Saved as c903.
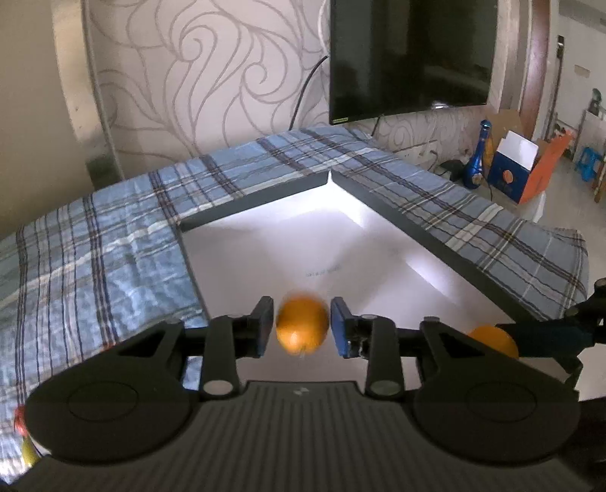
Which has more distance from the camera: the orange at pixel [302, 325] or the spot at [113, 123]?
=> The spot at [113, 123], it's more distant.
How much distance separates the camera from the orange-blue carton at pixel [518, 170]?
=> The depth is 0.951 metres.
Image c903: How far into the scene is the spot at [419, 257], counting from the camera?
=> The spot at [419, 257] sits about 0.224 metres away.
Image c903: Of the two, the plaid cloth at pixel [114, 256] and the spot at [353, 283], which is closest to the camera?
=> The spot at [353, 283] is closer.
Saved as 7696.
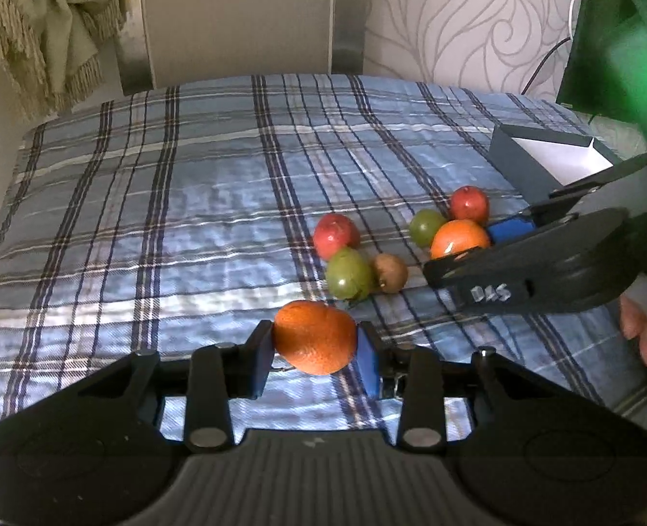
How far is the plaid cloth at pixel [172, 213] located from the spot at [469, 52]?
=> It comes to 0.632 metres.
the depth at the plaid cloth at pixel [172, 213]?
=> Roughly 0.265 metres from the viewpoint.
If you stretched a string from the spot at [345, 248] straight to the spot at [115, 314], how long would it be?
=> I get 0.148 metres.
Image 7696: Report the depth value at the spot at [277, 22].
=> The depth is 0.452 metres.
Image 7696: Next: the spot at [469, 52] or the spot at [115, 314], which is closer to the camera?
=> Going with the spot at [115, 314].
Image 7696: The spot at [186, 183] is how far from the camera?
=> It's roughly 0.296 metres from the lens.
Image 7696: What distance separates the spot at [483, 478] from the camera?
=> It's about 0.049 metres away.
